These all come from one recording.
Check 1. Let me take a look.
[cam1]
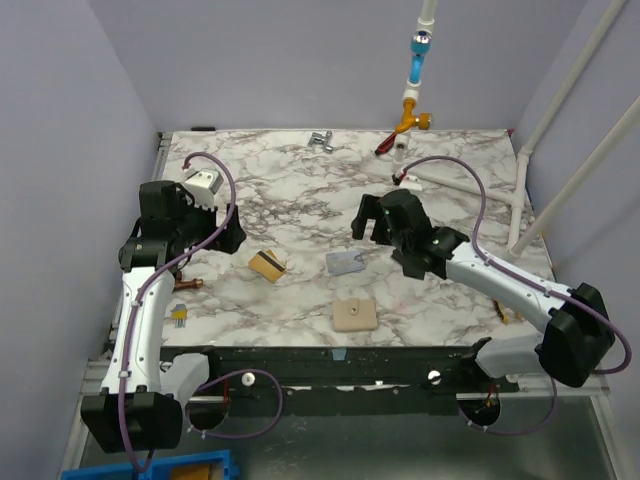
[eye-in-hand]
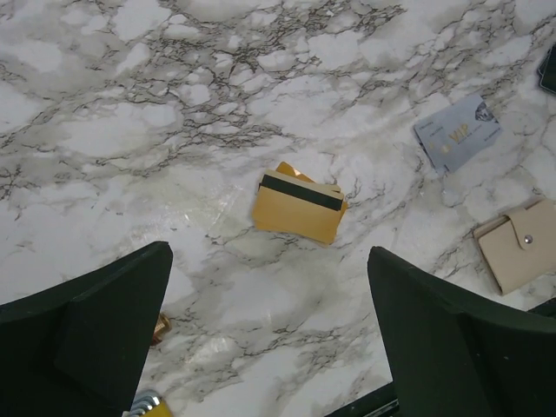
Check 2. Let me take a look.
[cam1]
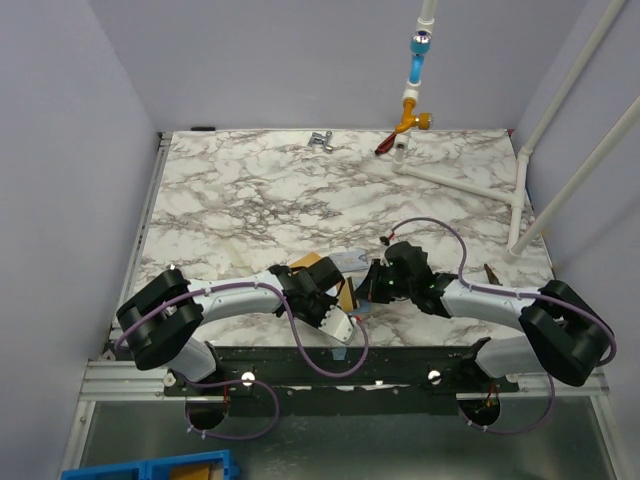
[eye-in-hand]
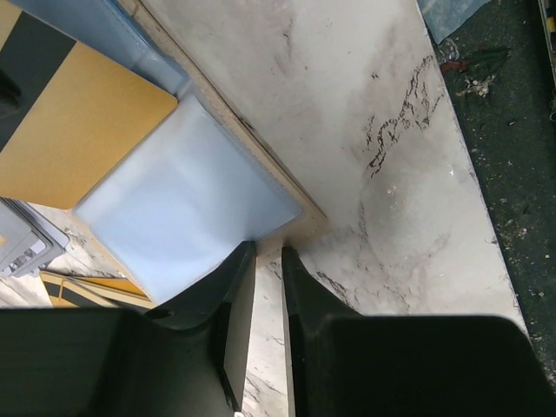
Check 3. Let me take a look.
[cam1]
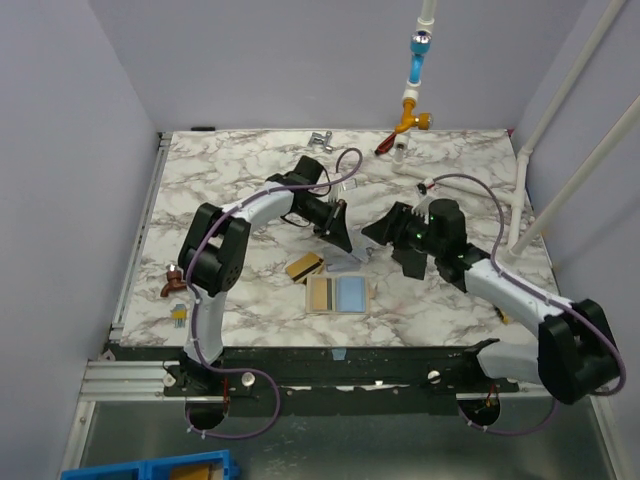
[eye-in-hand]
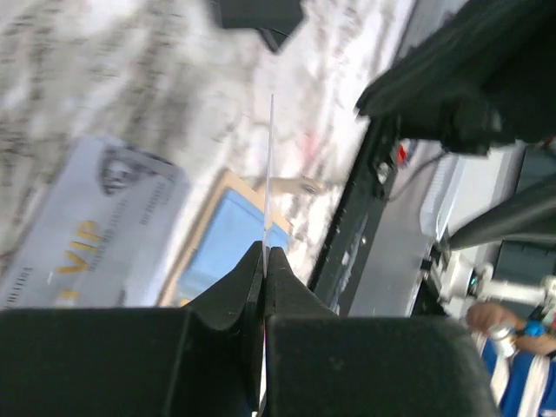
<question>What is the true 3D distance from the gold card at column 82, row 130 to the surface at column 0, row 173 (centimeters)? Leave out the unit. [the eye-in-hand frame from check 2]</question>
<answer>3.3</answer>
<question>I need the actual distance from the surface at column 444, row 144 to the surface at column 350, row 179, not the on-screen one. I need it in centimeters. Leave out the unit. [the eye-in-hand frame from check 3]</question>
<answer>13.1</answer>
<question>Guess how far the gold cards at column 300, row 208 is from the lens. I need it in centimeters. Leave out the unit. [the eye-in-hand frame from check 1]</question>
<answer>35.2</answer>
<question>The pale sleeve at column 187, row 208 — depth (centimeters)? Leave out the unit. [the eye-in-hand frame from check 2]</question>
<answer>14.6</answer>
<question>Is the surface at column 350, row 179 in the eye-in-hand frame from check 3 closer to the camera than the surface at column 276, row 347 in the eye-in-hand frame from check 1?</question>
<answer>no</answer>
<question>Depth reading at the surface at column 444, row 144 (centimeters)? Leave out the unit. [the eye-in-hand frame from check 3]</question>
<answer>43.2</answer>
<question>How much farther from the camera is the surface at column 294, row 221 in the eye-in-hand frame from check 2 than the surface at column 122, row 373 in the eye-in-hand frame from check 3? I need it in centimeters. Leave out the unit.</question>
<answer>11.2</answer>
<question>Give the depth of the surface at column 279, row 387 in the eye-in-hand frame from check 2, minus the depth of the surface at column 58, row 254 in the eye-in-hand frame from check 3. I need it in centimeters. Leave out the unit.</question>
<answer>5.8</answer>
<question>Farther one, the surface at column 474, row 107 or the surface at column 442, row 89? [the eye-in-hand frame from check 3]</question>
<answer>surface at column 474, row 107</answer>
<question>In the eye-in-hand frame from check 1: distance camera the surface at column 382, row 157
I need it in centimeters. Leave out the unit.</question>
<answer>37.5</answer>
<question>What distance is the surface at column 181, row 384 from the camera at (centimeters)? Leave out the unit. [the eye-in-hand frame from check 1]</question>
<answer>33.3</answer>
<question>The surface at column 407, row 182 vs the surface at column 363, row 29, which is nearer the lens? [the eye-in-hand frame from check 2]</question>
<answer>surface at column 363, row 29</answer>
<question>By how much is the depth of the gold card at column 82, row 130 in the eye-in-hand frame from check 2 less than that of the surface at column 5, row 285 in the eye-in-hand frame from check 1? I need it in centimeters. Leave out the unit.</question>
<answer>19.9</answer>
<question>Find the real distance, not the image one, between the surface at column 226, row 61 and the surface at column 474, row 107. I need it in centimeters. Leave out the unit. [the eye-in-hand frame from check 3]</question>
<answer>31.4</answer>
